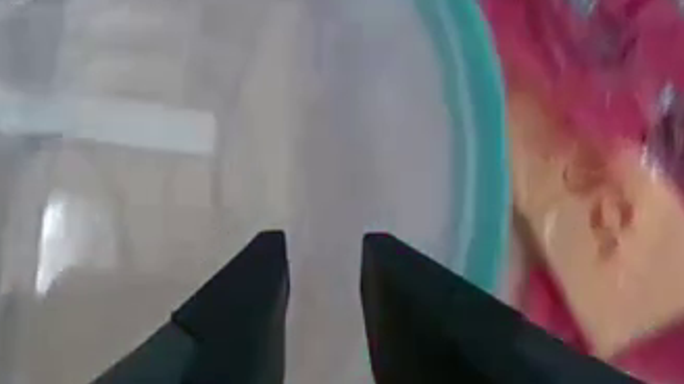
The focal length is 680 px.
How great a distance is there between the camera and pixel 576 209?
18.9 cm

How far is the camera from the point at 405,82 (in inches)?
7.81

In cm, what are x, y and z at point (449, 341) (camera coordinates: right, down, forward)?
(1.1, 1.5, 7.2)

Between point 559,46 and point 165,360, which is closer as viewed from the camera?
point 165,360

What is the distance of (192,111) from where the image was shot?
0.593 feet

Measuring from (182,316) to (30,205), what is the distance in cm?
10.7

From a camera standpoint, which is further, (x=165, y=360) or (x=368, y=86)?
(x=368, y=86)

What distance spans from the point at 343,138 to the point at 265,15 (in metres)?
0.042

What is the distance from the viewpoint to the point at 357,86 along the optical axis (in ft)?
0.639

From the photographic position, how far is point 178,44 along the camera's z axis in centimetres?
18.2

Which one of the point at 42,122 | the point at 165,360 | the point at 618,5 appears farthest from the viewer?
the point at 618,5

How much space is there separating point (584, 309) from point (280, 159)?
0.296 ft

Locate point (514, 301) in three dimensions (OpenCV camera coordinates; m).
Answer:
(0.045, 0.029, 0.189)

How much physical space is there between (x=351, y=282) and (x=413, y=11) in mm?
83

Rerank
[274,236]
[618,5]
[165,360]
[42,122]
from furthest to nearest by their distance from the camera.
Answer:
[618,5]
[42,122]
[274,236]
[165,360]

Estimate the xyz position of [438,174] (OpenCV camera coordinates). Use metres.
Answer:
(0.027, -0.005, 0.196)

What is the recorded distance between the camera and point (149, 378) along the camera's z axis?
0.061 metres

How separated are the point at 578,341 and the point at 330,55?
0.103 metres

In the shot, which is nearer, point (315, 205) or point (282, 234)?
point (282, 234)

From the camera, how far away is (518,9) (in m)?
0.196

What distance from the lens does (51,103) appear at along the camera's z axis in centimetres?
16.9

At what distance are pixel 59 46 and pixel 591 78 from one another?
0.480 feet

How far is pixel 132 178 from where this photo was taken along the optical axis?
0.172 m
